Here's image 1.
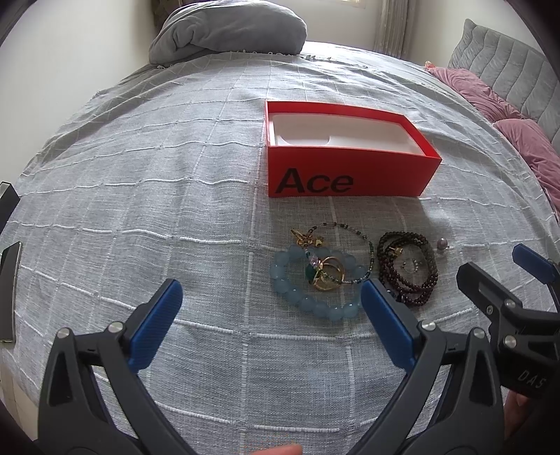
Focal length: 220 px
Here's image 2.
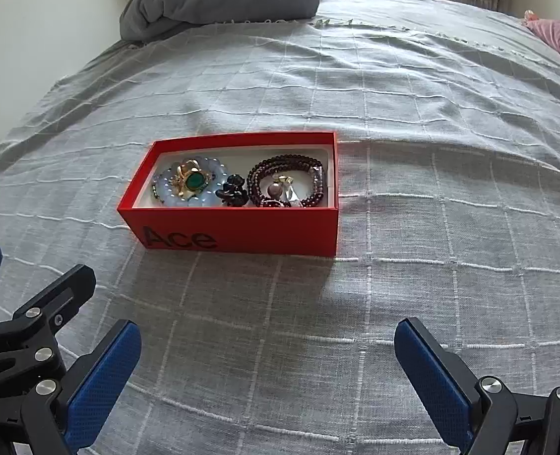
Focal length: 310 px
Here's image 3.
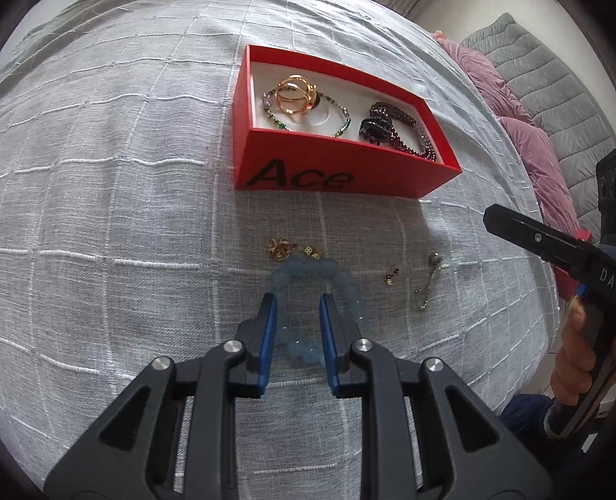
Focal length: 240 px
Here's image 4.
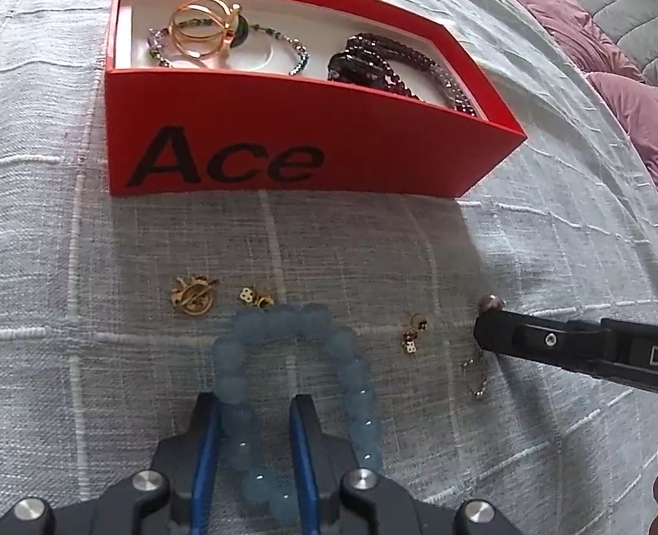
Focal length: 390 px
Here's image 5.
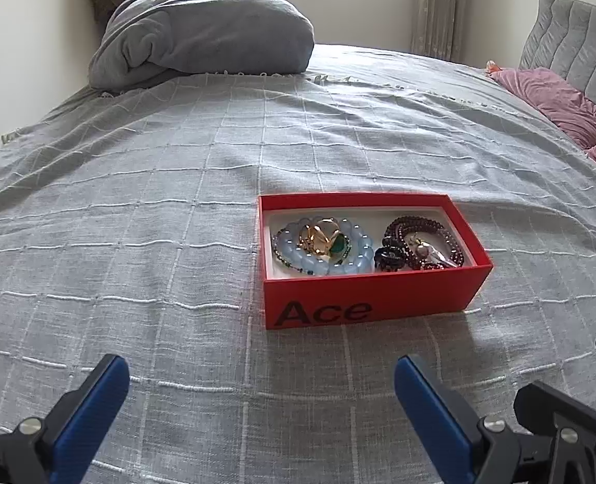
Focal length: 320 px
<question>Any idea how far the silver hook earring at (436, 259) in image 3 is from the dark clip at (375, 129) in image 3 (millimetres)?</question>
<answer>128mm.</answer>
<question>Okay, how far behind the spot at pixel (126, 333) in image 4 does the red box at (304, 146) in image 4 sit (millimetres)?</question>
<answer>27mm.</answer>
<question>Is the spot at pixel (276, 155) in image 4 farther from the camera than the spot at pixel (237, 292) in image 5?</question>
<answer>No.</answer>
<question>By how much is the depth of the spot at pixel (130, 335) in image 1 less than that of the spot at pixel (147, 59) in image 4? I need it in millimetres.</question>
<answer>54mm.</answer>
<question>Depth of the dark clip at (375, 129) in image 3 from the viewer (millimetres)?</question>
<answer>143mm.</answer>
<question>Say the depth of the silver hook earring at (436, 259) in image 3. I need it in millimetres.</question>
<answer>191mm.</answer>
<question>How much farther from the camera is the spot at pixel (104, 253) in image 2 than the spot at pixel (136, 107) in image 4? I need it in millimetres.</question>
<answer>180mm.</answer>
